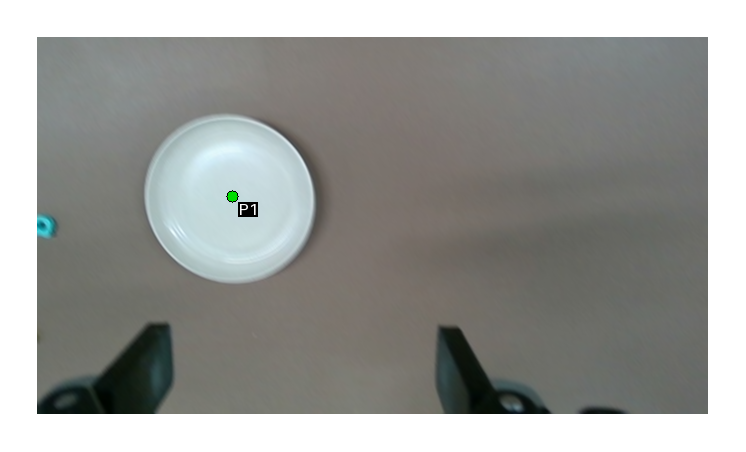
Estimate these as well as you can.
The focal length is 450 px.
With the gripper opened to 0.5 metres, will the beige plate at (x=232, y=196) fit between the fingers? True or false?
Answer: true
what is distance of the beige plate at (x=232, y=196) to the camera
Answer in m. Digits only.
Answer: 0.544
